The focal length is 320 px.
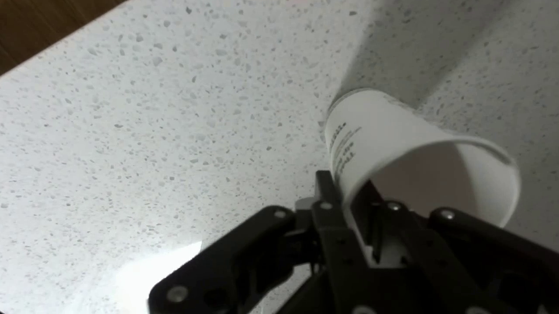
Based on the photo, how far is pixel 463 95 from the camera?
20.7 cm

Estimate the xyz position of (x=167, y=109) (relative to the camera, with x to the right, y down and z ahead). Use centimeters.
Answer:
(-7.3, -3.1, 20.4)

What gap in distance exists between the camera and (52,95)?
0.639ft

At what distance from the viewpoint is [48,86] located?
19.2 centimetres

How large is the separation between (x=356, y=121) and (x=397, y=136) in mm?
33

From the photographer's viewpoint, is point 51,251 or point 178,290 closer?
point 178,290

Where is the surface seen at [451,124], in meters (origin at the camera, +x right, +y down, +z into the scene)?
(0.115, -0.023, 0.218)

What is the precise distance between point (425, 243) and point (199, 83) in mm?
153

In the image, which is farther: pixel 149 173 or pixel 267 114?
pixel 149 173

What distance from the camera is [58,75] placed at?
7.42 inches

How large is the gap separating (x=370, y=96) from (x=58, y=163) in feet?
0.69

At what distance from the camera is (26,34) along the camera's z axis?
3.208 feet

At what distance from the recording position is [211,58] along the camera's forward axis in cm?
18.7

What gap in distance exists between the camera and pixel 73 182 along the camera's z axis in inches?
9.07

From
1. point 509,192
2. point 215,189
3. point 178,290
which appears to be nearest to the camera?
point 178,290

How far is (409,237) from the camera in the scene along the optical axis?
3.89 inches

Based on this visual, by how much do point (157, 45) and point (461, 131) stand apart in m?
0.20

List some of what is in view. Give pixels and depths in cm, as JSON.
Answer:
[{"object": "cup", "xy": [370, 131], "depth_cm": 14.3}]
